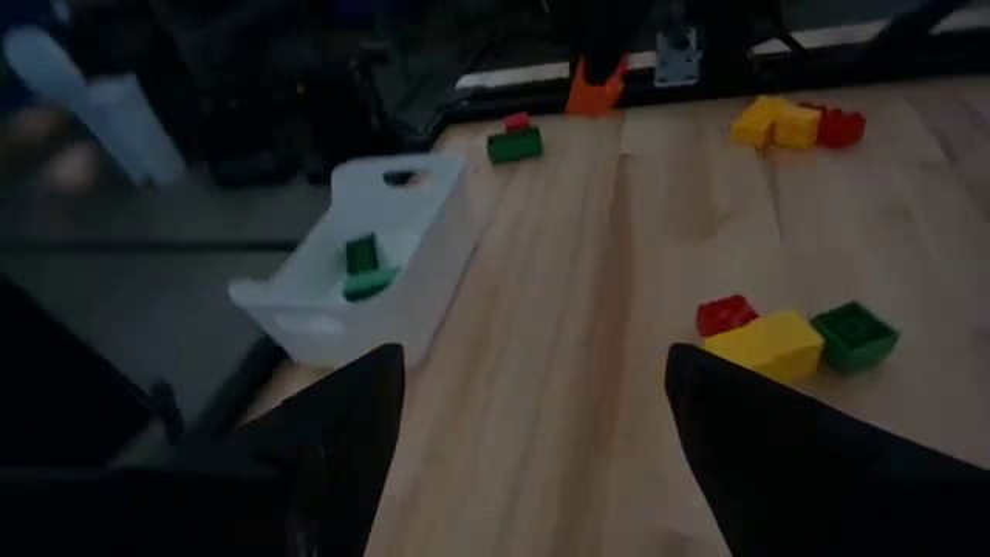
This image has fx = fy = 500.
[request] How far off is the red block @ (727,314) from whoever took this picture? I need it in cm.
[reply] 32.8 cm
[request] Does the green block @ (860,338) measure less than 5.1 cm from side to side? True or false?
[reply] True
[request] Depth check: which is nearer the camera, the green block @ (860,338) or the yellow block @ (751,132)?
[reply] The green block
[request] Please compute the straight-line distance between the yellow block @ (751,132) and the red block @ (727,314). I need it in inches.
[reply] 10.4 in
